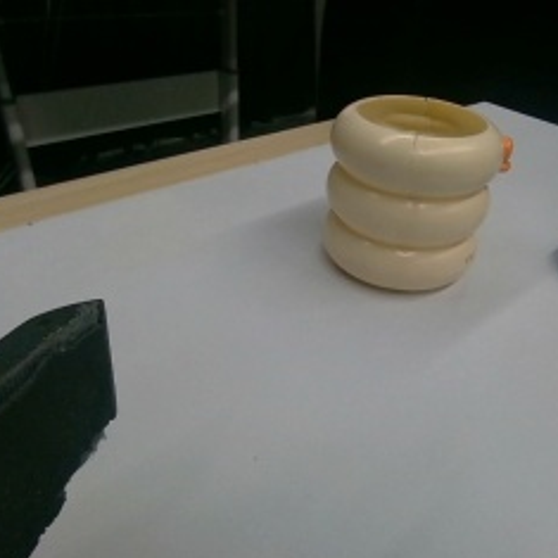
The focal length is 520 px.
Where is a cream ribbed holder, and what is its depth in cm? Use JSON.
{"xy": [421, 150], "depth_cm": 27.4}
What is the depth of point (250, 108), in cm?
237.6
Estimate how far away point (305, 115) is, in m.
2.572
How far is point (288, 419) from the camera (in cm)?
23.7
